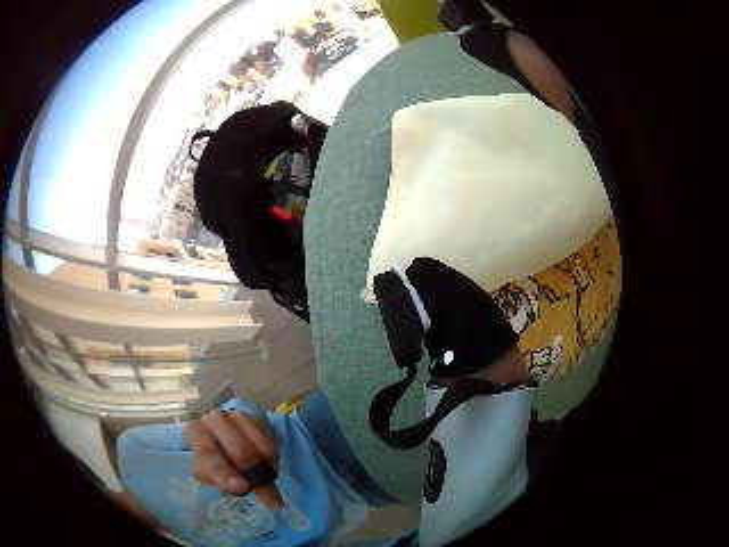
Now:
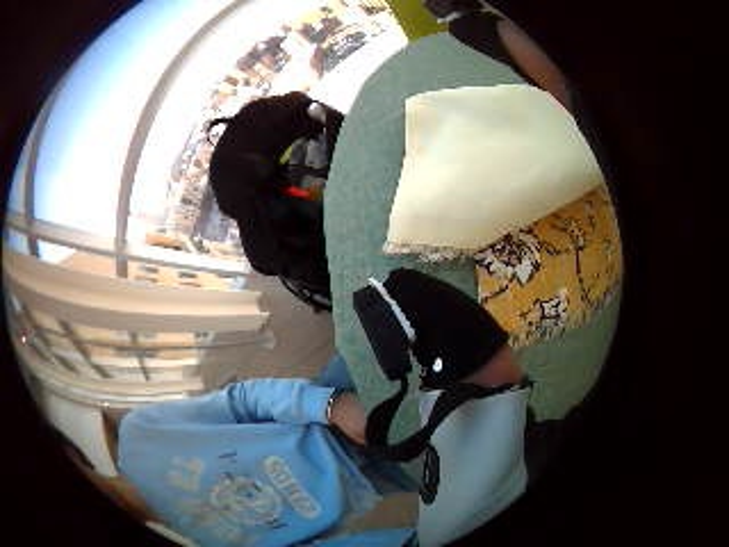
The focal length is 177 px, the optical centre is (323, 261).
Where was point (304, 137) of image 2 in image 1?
[288, 151]
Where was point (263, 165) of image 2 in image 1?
[245, 182]
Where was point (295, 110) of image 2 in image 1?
[278, 122]
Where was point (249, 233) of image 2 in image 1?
[233, 252]
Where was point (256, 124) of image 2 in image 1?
[238, 137]
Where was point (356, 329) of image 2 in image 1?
[335, 369]
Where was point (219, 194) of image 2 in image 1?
[202, 212]
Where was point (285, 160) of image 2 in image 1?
[269, 175]
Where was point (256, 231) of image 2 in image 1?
[242, 249]
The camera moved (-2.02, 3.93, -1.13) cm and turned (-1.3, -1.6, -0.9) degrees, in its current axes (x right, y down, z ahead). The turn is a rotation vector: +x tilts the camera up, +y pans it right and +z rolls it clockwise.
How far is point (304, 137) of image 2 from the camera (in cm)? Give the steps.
Match in image 1: (288, 151)
Lens distortion: too large to triangulate
Depth by eye ≈ 43.4 cm
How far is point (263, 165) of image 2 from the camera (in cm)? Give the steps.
Match in image 1: (245, 182)
Lens distortion: too large to triangulate
Depth by eye ≈ 40.3 cm
